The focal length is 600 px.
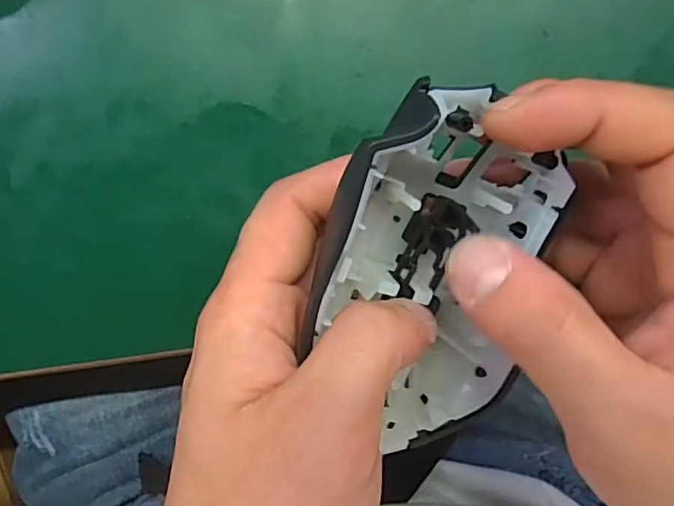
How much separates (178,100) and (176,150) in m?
0.020

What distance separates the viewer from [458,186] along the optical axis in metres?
0.198

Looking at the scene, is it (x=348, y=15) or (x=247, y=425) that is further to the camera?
(x=348, y=15)

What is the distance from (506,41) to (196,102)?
128 mm

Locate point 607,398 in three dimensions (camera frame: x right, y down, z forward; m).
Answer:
(0.070, 0.038, 0.153)

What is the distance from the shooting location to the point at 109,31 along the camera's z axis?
0.244 m

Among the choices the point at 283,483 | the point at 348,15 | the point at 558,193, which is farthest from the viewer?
the point at 348,15

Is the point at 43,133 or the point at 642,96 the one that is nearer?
the point at 642,96

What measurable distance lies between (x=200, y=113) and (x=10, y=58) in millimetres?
76

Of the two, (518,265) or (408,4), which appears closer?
(518,265)

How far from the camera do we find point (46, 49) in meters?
0.241

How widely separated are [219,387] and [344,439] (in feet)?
0.125

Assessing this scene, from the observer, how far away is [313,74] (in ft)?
0.798

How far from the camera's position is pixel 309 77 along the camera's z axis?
0.243m

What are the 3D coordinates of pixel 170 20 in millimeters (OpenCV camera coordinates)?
(-67, -94, 244)

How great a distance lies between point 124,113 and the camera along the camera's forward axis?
24.6 cm

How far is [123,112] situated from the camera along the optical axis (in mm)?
246

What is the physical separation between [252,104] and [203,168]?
33 mm

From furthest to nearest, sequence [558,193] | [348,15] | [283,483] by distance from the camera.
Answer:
[348,15] → [558,193] → [283,483]

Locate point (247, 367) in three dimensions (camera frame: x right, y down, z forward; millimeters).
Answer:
(-24, 31, 164)

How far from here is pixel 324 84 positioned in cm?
24.4

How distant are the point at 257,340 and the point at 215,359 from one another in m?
0.013

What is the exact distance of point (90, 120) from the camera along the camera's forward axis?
0.803ft
